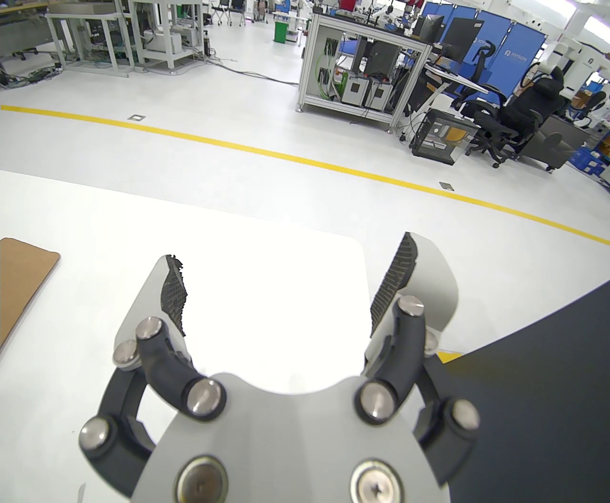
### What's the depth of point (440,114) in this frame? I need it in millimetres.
2167 mm

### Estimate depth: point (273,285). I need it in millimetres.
357 mm

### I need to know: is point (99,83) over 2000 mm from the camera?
Yes

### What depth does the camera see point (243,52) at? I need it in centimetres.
428.7 cm

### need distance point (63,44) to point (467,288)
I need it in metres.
5.556 m

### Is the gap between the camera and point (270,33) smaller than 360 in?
Yes

